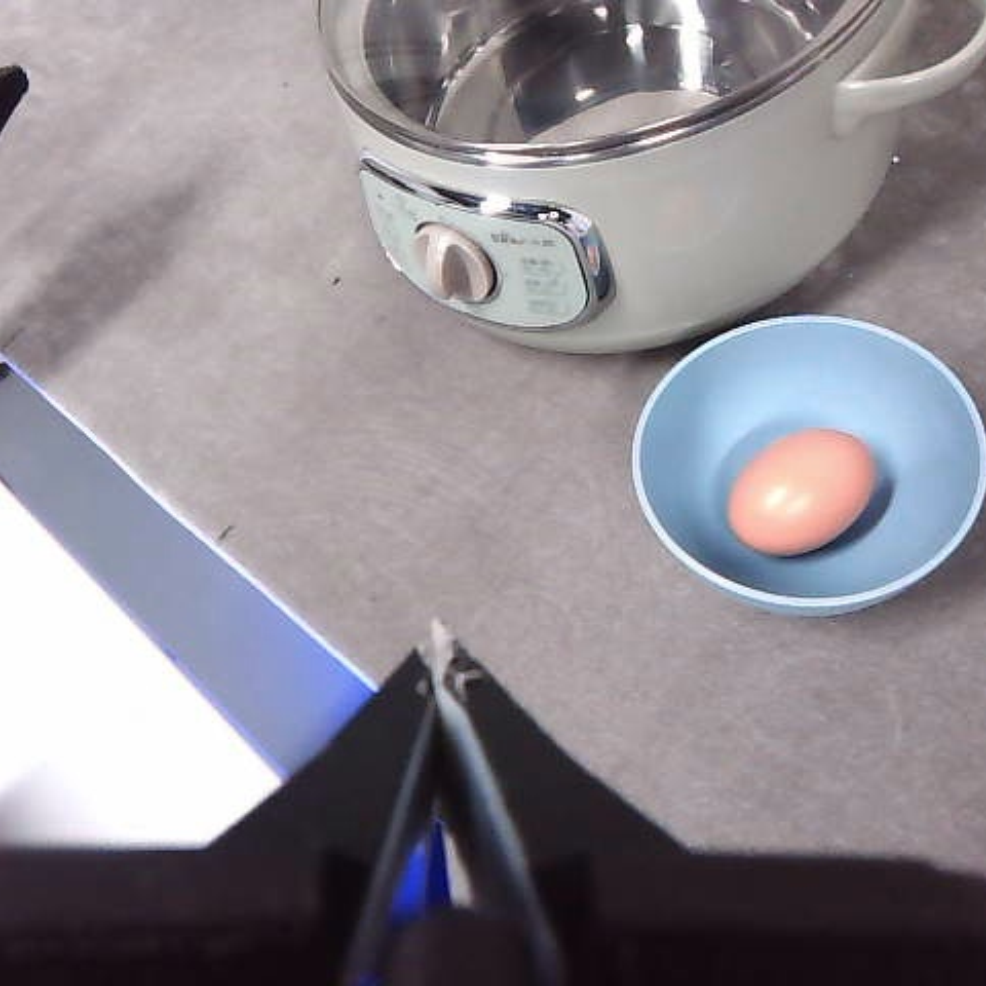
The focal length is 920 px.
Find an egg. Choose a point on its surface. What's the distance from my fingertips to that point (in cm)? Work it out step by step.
Where the fingertips would meet: at (440, 669), depth ≈ 13.4 cm
Egg: at (800, 489), depth ≈ 35.0 cm
Ahead = object depth − fingertip depth = 35.0 − 13.4 = 21.6 cm
Right of the fingertips ≈ 13.5 cm
Down from the fingertips ≈ -2.6 cm
Straight-line distance = √(ahead² + right² + down²) = √(21.6² + 13.5² + (-2.6)²) = 25.6 cm
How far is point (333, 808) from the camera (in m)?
0.085
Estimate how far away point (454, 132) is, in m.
0.454
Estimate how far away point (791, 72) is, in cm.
31.5
